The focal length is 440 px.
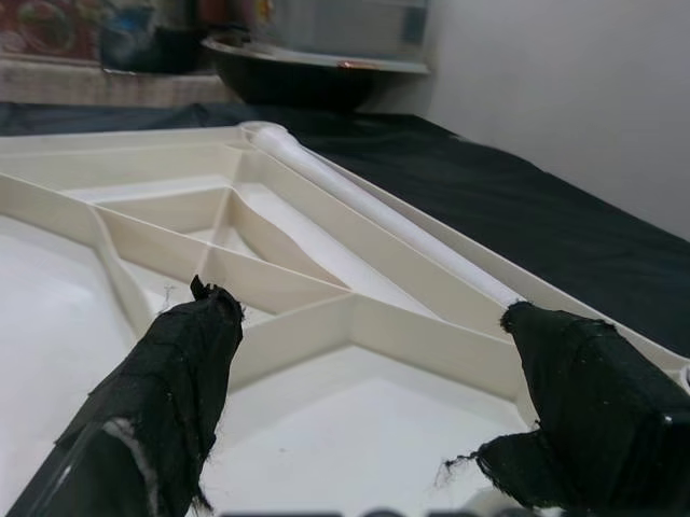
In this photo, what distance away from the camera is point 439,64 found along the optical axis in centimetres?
82.1

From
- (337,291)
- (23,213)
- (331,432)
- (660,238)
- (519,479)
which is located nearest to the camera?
(519,479)

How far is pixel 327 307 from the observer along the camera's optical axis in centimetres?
23.9

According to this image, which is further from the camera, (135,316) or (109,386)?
(135,316)

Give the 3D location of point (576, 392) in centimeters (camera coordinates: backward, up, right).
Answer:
(-7.7, -2.3, 4.0)

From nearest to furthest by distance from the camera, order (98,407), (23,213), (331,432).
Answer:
(98,407) → (331,432) → (23,213)

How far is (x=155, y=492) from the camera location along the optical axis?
0.064 m

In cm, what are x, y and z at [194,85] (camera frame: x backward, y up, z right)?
(-93.4, 37.5, -33.5)

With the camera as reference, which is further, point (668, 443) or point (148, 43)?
point (148, 43)

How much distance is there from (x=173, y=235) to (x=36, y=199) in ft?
0.361

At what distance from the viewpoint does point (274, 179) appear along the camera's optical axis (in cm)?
41.8

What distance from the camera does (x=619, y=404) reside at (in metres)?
0.067

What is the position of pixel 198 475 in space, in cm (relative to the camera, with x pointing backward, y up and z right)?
(-7.6, -3.8, -2.7)

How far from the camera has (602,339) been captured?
0.076m

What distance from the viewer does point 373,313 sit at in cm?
24.5

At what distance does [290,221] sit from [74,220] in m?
0.154

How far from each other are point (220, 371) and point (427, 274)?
20.8 centimetres

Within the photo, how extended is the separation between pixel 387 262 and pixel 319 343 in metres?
0.093

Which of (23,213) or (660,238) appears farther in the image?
(660,238)

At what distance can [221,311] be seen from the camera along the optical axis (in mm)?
95

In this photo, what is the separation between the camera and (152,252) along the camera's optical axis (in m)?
0.284

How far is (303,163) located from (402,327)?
0.223m

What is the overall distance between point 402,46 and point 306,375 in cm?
74.1
